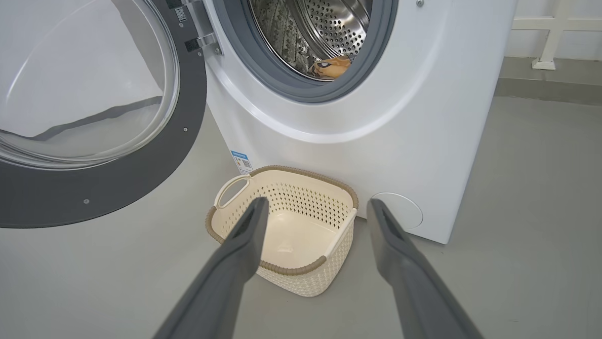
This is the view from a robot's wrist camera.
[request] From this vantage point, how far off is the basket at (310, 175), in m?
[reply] The camera is 0.533 m from the basket at (310, 175).
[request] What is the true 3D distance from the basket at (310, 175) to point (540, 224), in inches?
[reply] I get 18.8 in.
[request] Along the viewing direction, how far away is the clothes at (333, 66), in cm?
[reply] That's 49.8 cm.
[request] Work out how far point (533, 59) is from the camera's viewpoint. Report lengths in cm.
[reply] 80.5 cm.
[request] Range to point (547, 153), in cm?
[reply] Depth: 61.7 cm.
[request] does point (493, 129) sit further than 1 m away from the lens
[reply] No.
